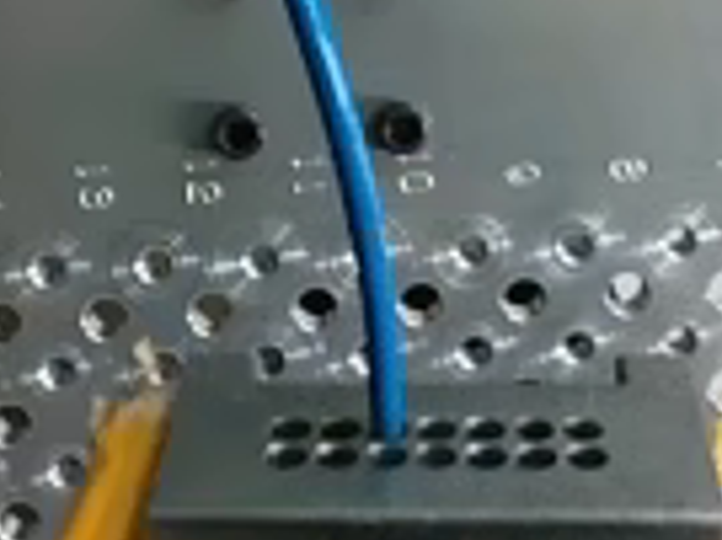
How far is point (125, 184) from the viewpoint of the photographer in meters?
0.30

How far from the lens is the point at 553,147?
300 millimetres

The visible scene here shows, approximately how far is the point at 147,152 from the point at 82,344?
39 millimetres

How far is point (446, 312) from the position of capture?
1.009 ft

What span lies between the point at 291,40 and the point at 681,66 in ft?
0.24

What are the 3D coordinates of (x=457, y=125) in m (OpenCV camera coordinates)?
(0.018, -0.027, 0.299)

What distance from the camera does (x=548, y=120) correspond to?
0.30m

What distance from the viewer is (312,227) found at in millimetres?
303

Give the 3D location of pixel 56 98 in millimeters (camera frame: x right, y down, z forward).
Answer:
(-56, -31, 297)

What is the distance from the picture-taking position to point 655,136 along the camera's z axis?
0.983ft

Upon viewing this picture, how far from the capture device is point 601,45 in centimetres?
29.5

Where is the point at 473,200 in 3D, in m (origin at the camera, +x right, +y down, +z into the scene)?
(0.021, -0.013, 0.302)

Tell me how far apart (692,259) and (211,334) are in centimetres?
9.3

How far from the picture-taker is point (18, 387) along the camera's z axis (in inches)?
12.20

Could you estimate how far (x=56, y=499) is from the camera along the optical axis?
1.035ft
